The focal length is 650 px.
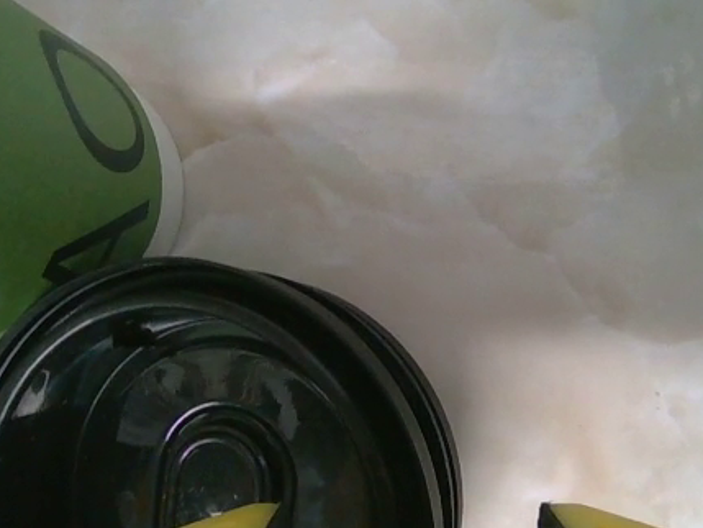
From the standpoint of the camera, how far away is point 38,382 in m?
0.119

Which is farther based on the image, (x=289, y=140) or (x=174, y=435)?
(x=289, y=140)

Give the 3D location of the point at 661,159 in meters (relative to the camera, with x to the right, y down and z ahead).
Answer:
(0.065, -0.022, 0.130)

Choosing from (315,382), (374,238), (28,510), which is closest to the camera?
(315,382)

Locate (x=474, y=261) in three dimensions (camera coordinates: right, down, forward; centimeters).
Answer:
(2.7, 0.0, 14.1)

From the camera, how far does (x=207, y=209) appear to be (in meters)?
0.158

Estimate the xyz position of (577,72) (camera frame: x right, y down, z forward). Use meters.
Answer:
(0.048, -0.041, 0.135)

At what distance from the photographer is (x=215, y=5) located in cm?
15.6

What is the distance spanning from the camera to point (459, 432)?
14.1cm

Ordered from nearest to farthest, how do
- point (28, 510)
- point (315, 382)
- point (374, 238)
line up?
point (315, 382) → point (28, 510) → point (374, 238)

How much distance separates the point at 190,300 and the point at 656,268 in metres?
0.093

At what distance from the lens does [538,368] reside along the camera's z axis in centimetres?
13.7

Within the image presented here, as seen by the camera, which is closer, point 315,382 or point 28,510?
point 315,382

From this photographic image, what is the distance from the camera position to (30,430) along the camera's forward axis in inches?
4.84

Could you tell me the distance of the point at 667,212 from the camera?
0.130m

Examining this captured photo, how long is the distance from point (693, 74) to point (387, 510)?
0.106m

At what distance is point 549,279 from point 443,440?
4.6cm

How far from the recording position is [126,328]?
0.118 m

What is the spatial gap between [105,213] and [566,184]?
93mm

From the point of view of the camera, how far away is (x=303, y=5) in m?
0.151

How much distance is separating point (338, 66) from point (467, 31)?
0.098 feet

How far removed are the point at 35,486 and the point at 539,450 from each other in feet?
0.334

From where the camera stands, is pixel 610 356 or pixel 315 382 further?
pixel 610 356
